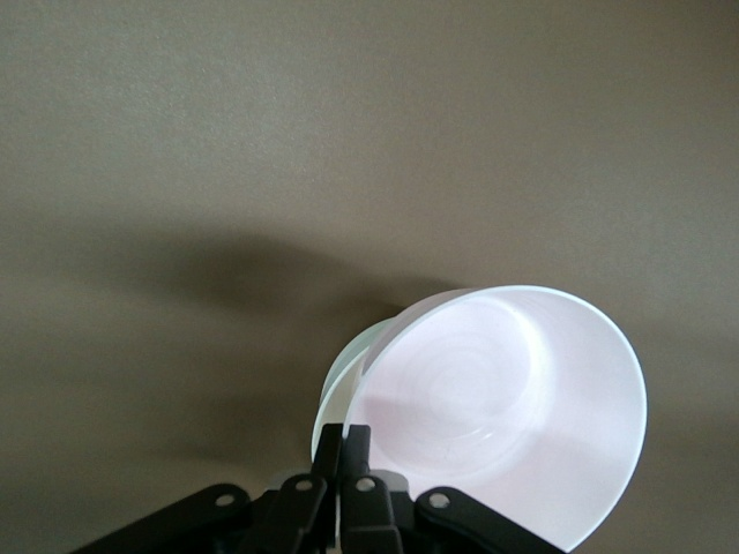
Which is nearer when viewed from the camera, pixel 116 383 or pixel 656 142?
pixel 116 383

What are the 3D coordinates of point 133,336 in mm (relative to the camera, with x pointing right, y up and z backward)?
(-110, -25, -205)

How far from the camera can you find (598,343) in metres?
0.175

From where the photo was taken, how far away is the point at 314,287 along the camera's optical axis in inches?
8.78

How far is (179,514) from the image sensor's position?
103mm

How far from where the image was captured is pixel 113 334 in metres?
0.202

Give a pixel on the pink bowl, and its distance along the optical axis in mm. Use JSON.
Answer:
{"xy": [497, 405], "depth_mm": 214}

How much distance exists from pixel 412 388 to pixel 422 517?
104 mm

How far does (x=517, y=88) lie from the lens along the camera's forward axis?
22.7 centimetres

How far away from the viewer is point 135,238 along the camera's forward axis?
0.196 meters

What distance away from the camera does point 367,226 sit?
22.3cm

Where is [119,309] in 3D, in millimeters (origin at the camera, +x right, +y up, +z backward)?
(-114, -13, -200)

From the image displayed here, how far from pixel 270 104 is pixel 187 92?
0.113 feet

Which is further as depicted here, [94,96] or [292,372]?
[292,372]

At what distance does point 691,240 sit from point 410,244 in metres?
0.192

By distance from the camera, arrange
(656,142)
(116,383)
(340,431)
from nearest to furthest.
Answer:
(340,431) < (116,383) < (656,142)

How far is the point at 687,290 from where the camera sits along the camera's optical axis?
0.293 meters

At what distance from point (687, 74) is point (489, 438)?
233 mm
